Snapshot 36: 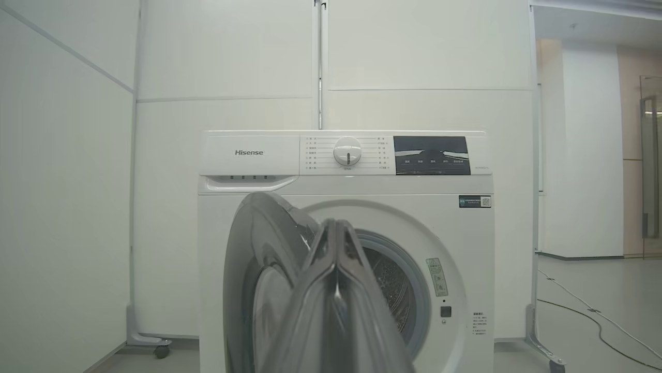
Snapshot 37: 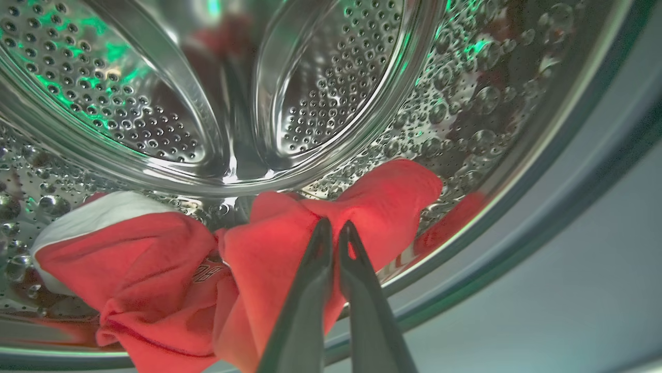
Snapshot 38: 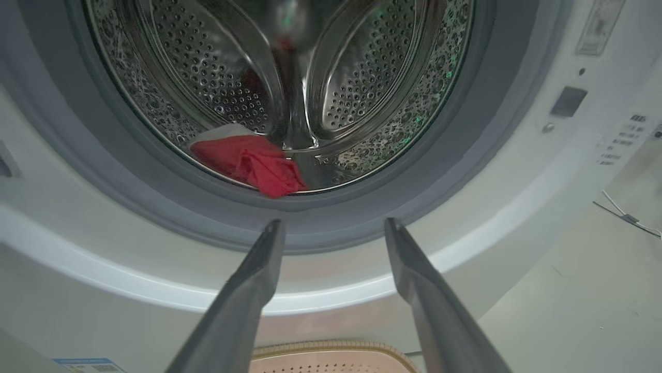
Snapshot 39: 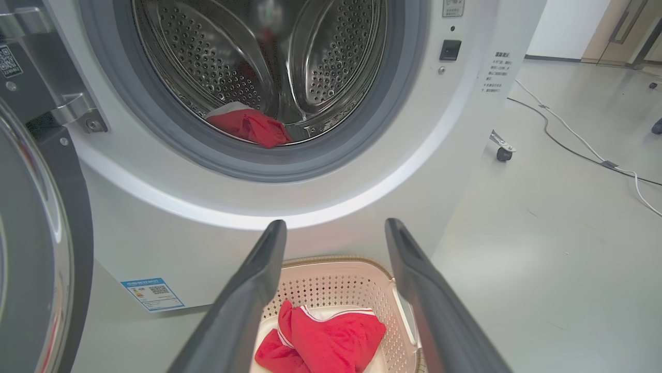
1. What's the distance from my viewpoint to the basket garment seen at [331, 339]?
about 34.5 centimeters
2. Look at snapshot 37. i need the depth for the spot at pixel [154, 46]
about 23.8 centimeters
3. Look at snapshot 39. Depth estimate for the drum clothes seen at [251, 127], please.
about 35.4 centimeters
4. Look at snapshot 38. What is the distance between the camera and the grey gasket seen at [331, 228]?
about 21.8 centimeters
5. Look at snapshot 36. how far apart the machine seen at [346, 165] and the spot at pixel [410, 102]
about 67.9 centimeters
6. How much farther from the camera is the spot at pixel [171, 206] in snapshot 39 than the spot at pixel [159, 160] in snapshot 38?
11.5 centimeters
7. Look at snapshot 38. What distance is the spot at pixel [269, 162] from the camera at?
about 24.8 centimeters
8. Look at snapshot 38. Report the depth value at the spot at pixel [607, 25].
about 14.2 centimeters
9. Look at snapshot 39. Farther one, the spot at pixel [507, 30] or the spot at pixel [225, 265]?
the spot at pixel [225, 265]
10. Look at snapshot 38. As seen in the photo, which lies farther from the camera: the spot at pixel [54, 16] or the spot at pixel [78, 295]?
the spot at pixel [78, 295]
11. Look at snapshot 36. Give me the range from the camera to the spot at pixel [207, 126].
about 101.3 centimeters
